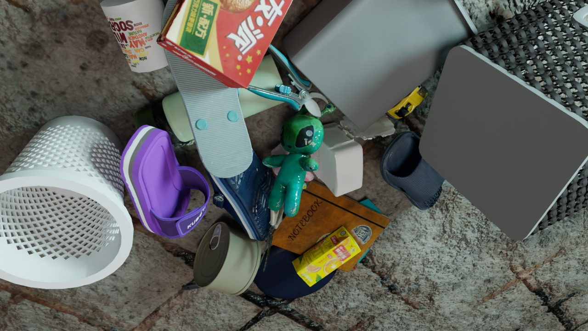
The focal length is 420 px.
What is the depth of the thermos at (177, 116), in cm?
64.9
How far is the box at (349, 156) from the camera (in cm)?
73.9
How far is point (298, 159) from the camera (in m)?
0.654
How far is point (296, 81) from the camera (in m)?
0.595
